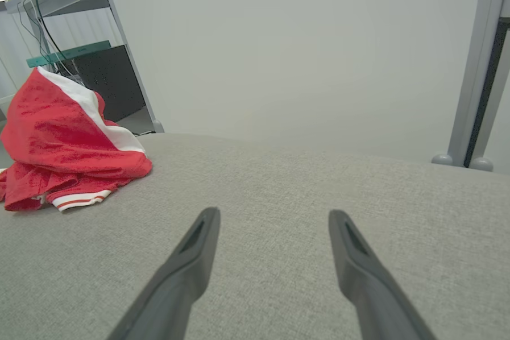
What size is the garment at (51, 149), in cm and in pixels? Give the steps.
Actual size ~ 16.5 cm
Opposite edges: (2, 130), (130, 180)
Size in pixels = sqrt((130 - 2)**2 + (180 - 130)**2) = 137 px
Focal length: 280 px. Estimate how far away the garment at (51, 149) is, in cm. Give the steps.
Depth = focal length * actual size / size in pixels = 280 * 16.5 / 137 = 33.7 cm
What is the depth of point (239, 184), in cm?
31.6
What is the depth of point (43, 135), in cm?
30.9
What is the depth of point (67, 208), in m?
0.326
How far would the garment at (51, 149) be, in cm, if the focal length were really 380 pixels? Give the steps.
Depth = focal length * actual size / size in pixels = 380 * 16.5 / 137 = 45.8 cm
